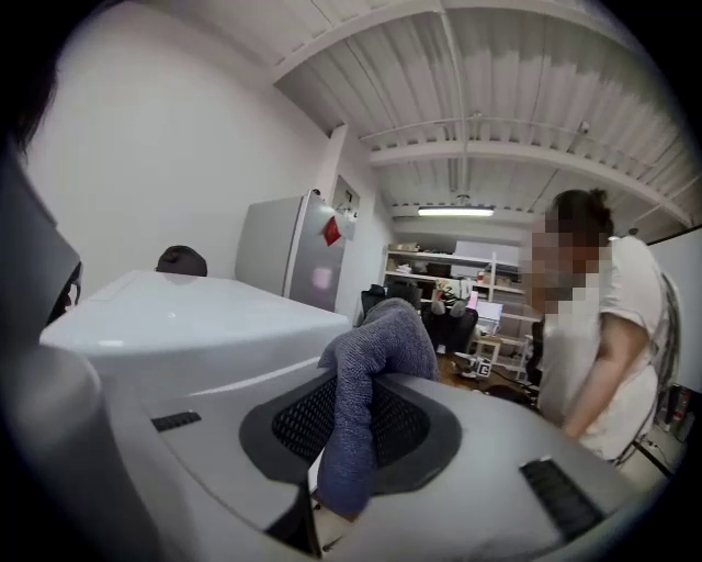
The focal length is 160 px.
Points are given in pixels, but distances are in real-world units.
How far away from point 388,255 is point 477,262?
1.686 metres

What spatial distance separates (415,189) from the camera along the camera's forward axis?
2.616 metres

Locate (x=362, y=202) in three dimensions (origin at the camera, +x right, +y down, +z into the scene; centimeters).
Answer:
(10.9, -102.5, 198.6)

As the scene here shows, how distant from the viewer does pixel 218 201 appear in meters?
0.859

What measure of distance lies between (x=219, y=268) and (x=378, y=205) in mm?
2715

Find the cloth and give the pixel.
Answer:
(366, 368)

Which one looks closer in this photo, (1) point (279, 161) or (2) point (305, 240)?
(2) point (305, 240)

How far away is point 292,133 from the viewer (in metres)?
1.186

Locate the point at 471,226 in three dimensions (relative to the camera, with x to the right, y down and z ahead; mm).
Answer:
(2381, -1142, 2861)

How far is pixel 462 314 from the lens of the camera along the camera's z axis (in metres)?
1.148

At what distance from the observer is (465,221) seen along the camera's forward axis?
2.910m

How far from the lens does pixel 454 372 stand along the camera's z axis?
674 millimetres

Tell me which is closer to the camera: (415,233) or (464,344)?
(464,344)

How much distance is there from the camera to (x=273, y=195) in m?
1.207

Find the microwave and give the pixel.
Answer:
[188, 318]

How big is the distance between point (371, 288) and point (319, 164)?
1.727m

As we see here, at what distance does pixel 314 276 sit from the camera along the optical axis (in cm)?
94.3

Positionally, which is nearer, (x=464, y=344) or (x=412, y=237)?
(x=464, y=344)

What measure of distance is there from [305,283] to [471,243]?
385.8 centimetres
